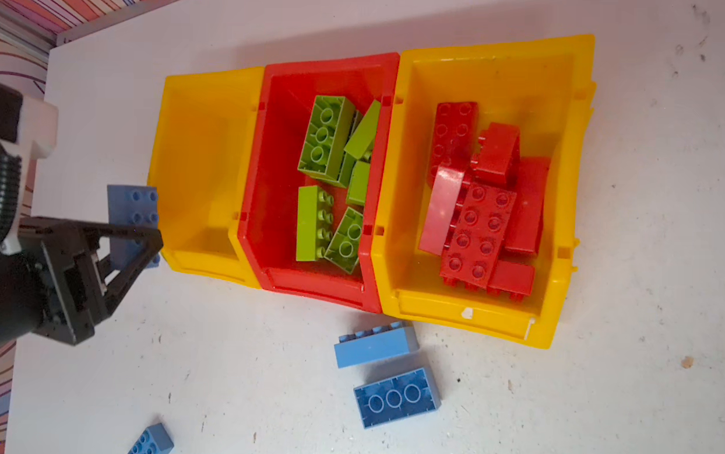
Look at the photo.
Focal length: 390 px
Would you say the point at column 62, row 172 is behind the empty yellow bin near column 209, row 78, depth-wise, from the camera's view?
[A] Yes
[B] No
[A]
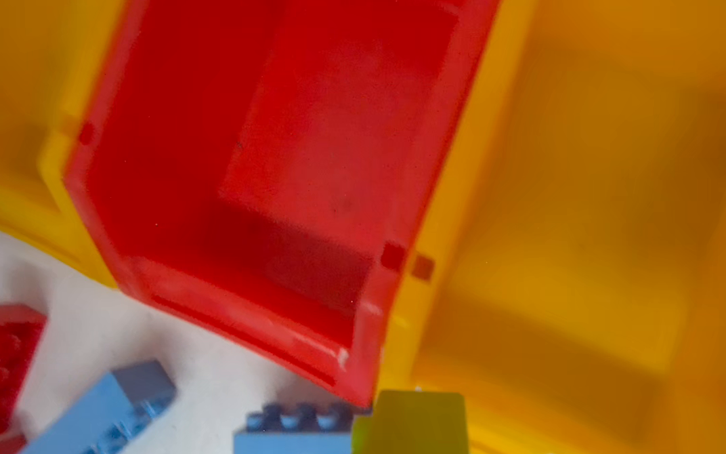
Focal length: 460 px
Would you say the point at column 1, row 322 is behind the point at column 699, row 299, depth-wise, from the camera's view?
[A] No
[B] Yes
[B]
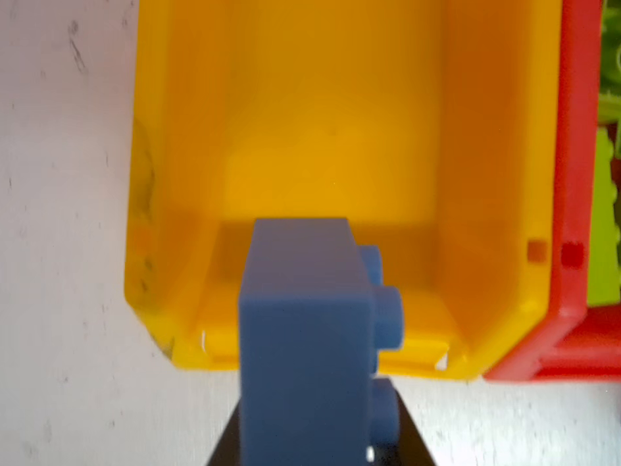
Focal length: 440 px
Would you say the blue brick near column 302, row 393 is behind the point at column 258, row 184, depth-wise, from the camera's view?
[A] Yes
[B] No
[B]
